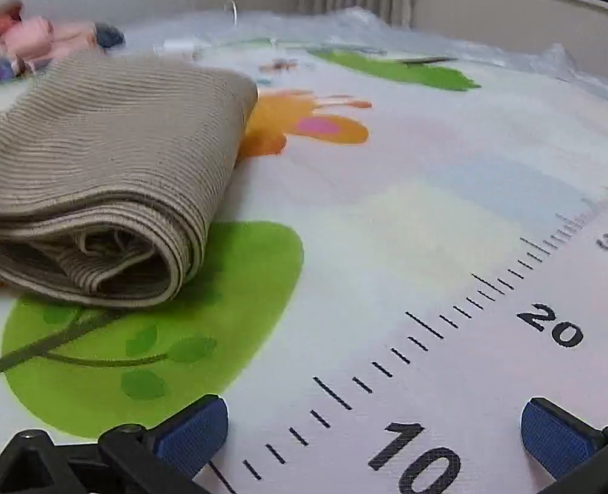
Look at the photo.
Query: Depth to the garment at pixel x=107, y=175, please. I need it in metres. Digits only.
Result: 0.189
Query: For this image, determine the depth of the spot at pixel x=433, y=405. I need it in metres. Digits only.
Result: 0.150
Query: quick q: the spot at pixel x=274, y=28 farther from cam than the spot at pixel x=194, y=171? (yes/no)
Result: yes
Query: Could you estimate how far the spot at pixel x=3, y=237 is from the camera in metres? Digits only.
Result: 0.187
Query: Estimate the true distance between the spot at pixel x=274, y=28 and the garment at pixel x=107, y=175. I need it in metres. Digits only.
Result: 0.953
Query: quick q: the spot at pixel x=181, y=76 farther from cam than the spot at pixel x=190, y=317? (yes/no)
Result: yes
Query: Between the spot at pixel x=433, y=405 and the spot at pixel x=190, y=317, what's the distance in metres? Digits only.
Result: 0.107
